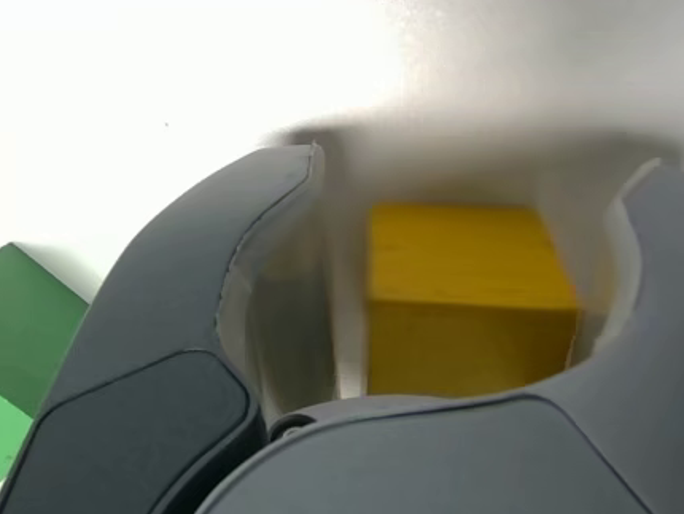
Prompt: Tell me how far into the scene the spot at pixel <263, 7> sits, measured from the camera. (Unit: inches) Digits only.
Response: 5.1

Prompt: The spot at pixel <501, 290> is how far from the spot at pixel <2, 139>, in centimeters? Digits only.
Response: 12.4

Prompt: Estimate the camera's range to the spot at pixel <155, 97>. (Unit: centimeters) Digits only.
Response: 14.1

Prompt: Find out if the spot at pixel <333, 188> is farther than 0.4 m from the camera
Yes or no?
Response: No

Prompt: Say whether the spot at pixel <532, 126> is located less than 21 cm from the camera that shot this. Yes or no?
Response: Yes

